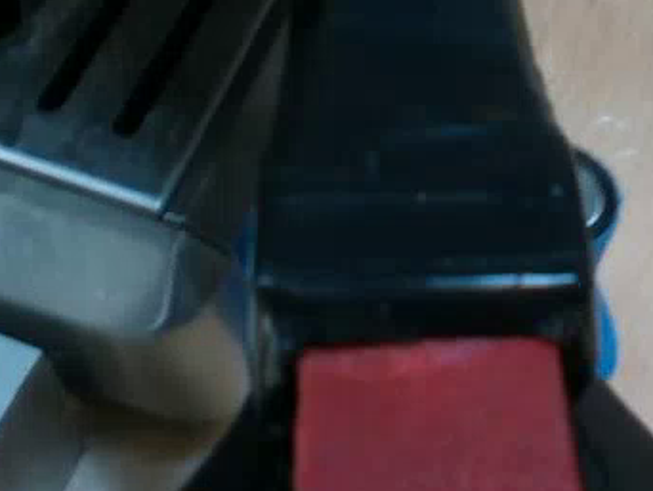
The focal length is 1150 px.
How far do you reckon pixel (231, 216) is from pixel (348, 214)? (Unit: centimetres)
My estimate is 13.6 cm.
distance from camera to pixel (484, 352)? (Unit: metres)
Roughly 0.083 m.
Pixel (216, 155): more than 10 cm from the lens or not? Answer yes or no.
Yes.
